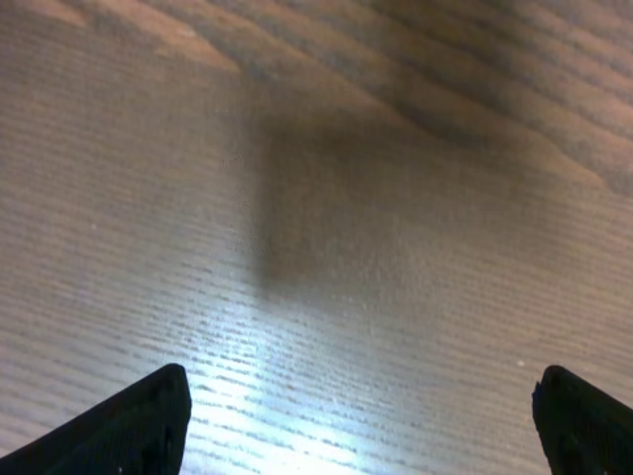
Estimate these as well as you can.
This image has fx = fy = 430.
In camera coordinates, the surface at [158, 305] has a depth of 181 mm.
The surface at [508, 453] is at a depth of 181 mm.
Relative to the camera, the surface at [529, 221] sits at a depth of 175 mm.
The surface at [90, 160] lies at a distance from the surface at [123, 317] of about 64 mm.
